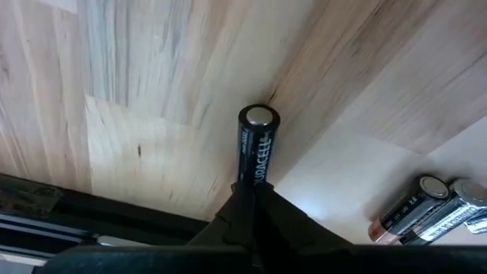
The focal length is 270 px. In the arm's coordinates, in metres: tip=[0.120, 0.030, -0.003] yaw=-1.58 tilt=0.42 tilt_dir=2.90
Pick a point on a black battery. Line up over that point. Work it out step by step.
Black battery: at (256, 151)
Where the gripper would land: (254, 172)
Error right in the image ≈ 0.000 m
Error up in the image ≈ 0.029 m
Image right, in the arm's axes = (cos(yaw), sin(yaw)) = (cos(-1.58), sin(-1.58)) = (-0.009, -1.000)
Image up, in the arm's axes = (-sin(yaw), cos(yaw)) = (1.000, -0.009)
Move = error right × image right + error up × image up = 0.000 × (-0.009, -1.000) + 0.029 × (1.000, -0.009) = (0.029, 0.000) m
New position = tip + move = (0.120, 0.030) + (0.029, 0.000) = (0.149, 0.030) m
Length of the move = √(0.029² + 0.000²) = 0.029 m
Lined up before the move (within 0.02 m)? 0.029 ≥ 0.02, so no
